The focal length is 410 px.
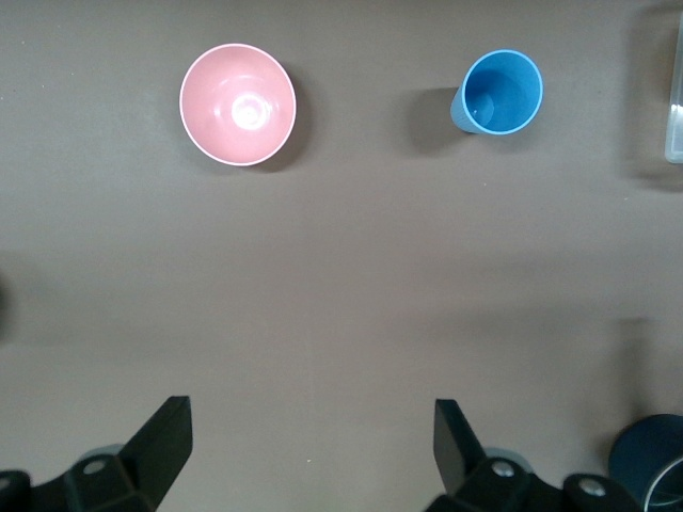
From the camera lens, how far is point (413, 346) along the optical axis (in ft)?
1.912

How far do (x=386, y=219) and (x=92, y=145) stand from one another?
399 mm

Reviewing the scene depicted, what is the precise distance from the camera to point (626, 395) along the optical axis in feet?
1.946

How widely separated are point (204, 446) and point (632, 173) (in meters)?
0.712

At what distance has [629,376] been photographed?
58.7 cm

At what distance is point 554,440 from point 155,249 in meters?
0.638

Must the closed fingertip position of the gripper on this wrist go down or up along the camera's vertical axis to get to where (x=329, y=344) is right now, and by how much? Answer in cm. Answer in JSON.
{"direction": "down", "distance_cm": 6.2}

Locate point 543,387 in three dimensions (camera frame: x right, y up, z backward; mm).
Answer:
(288, -188, -592)

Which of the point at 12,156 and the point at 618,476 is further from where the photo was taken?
the point at 618,476

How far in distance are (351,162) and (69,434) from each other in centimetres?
58.1

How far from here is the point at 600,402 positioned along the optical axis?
59.6 cm

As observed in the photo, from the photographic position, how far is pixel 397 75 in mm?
517

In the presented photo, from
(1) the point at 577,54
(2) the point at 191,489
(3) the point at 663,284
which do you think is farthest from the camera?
(2) the point at 191,489

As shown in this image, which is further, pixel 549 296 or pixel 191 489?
pixel 191 489

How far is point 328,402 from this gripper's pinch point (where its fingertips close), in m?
0.463

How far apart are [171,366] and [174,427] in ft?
1.662

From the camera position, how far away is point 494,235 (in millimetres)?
552

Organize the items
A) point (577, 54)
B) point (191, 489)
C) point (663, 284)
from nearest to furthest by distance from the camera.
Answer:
point (577, 54)
point (663, 284)
point (191, 489)

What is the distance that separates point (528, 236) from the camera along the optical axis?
1.811ft

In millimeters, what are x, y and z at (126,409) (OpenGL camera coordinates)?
(-323, -225, -607)

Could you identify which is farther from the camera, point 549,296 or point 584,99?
point 549,296

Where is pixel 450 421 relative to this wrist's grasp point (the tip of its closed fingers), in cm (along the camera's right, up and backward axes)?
(4.4, 0.9, 3.6)

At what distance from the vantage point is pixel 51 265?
22.35 inches

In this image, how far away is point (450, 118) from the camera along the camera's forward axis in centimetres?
52.7

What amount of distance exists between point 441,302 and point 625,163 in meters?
0.299

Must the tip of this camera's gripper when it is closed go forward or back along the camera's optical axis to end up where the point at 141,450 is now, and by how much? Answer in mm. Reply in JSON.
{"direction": "back", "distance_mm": 50}

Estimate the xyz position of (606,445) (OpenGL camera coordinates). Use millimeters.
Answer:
(391, -280, -609)
